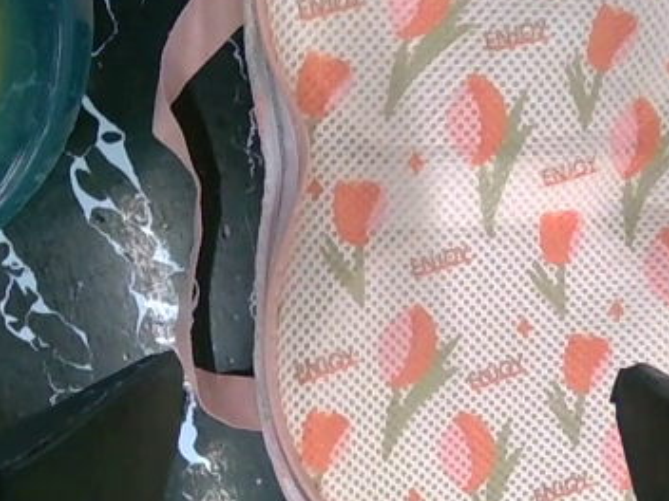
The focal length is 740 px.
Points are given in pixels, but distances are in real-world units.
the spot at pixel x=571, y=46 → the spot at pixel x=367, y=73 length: 3 inches.
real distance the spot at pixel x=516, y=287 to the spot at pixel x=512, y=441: 2 inches.
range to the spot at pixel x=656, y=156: 11 inches.
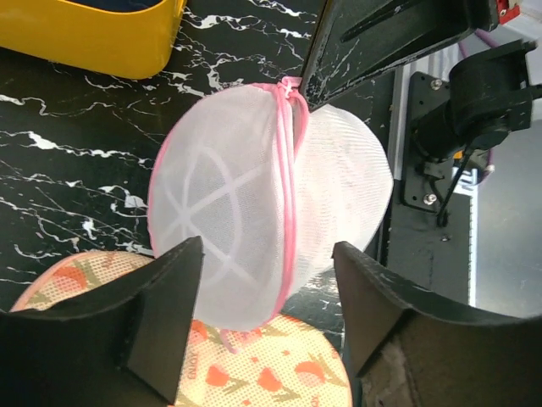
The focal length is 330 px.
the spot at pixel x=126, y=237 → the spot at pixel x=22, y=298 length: 4 inches.
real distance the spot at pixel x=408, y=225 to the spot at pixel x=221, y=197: 12 inches.
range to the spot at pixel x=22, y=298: 11 inches.
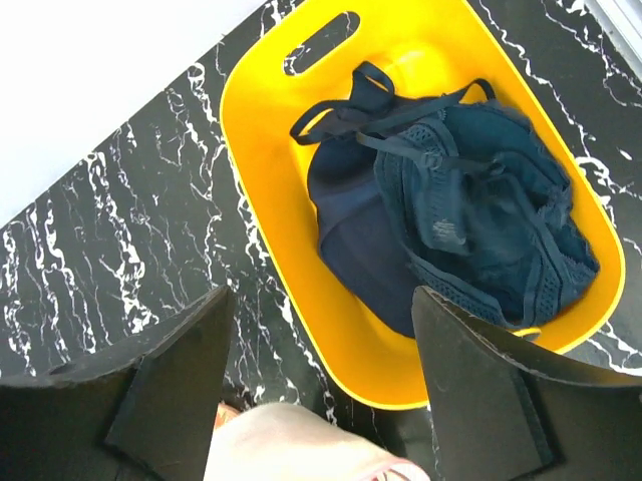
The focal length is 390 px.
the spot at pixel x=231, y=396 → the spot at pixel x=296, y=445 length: 7 inches.
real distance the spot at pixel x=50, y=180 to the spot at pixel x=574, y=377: 29 inches.
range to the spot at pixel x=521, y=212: 11 inches.
